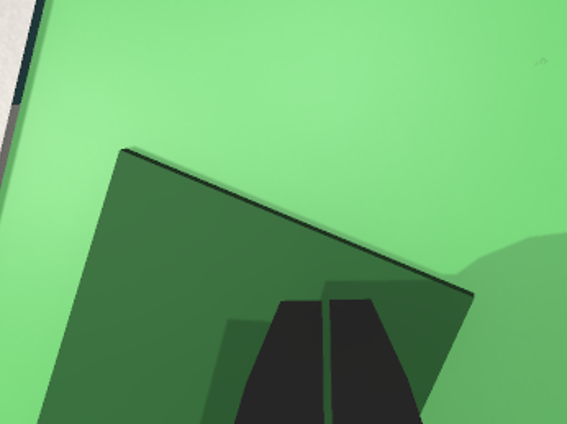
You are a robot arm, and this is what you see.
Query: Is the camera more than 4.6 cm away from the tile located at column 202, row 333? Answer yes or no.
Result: Yes
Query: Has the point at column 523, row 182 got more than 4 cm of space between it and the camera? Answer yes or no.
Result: Yes
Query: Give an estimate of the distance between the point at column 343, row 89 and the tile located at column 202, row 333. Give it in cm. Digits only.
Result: 4.5
